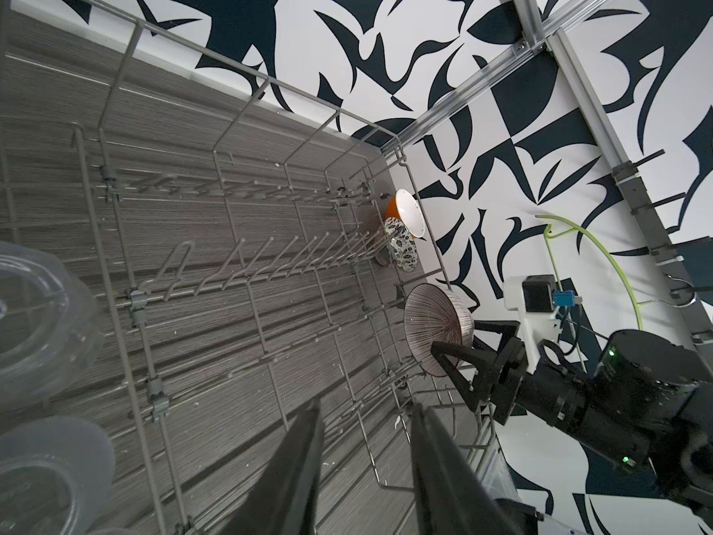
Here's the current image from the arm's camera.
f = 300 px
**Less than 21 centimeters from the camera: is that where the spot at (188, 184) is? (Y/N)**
N.

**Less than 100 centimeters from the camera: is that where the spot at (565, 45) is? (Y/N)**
Y.

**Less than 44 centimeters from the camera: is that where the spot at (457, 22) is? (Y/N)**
N.

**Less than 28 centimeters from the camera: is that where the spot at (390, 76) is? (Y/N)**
N.

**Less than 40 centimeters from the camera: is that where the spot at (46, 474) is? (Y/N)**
Y.

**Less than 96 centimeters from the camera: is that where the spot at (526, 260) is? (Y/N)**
Y.

